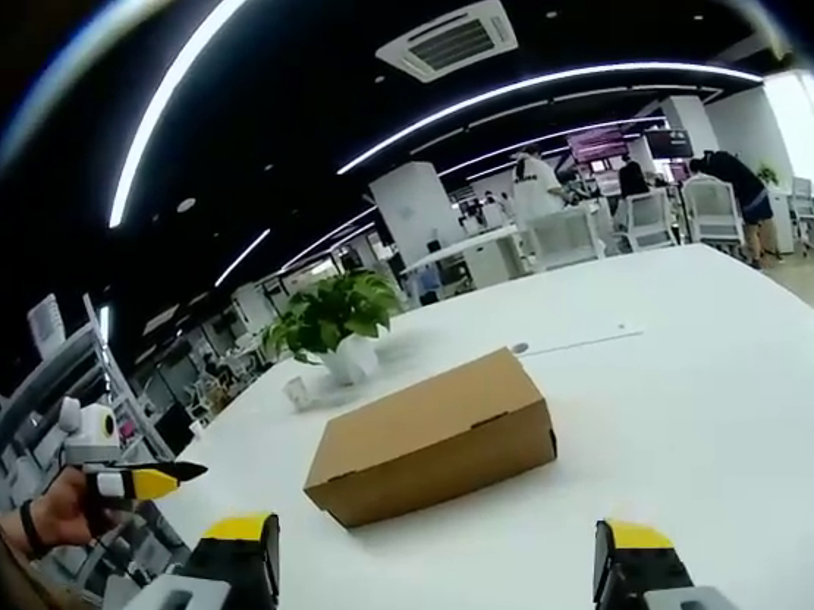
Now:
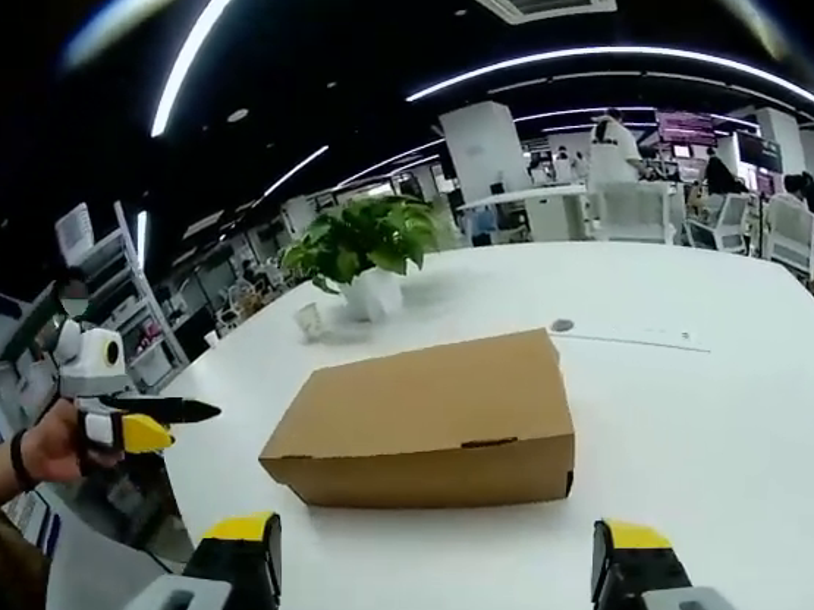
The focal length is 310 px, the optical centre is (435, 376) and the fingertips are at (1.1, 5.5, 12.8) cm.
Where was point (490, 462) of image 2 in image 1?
[491, 440]
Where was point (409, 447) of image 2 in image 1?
[431, 442]
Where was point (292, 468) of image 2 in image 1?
[331, 492]
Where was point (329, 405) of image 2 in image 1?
[350, 438]
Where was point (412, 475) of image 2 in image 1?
[435, 467]
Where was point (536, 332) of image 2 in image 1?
[498, 351]
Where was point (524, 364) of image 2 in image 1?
[494, 372]
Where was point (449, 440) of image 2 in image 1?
[459, 429]
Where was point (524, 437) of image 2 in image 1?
[512, 410]
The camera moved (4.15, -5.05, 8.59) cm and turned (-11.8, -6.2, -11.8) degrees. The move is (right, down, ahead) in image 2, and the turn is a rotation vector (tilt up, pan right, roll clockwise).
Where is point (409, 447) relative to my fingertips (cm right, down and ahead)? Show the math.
In image 1: (431, 442)
Lens distortion: small
Corrected for the turn = (431, 442) rotated by (11.8, 6.2, 11.8) degrees = (458, 379)
Shift in y = 379 - 447 = -68 px
Pixels from centre = 379 - 376 = 3 px
Depth = (focal length * move down - pixels from centre * move ahead) / shift = (310 * (-5.05) - 3 * 8.59) / (-68) = (-1565.5 - 25.77) / (-68) = -1591.27 / (-68) = 23.4 cm
Right of the camera = (x - centre x) * depth / focal length = (409 - 435) * 23.4 / 310 = -2.0 cm
Down from the camera = (y - centre y) * depth / focal length = (447 - 376) * 23.4 / 310 = 5.4 cm
Offset = (right, down, depth) - fingertips = (-2.0, 5.4, 23.4) - (1.1, 5.5, 12.8) = (-3.1, -0.1, 10.6) cm
Is that point where the fingertips would close? no
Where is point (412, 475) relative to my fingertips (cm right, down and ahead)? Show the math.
In image 1: (435, 467)
Lens distortion: small
Corrected for the turn = (435, 467) rotated by (11.8, 6.2, 11.8) degrees = (456, 403)
Shift in y = 403 - 475 = -72 px
Pixels from centre = 403 - 376 = 27 px
Depth = (focal length * move down - pixels from centre * move ahead) / shift = (310 * (-5.05) - 27 * 8.59) / (-72) = (-1565.5 - 231.93) / (-72) = -1797.43 / (-72) = 25.0 cm
Right of the camera: about -1.9 cm
Down from the camera: about 8.3 cm
Offset = (right, down, depth) - fingertips = (-1.9, 8.3, 25.0) - (1.1, 5.5, 12.8) = (-3.0, 2.8, 12.2) cm
Is that point where the fingertips would close? no
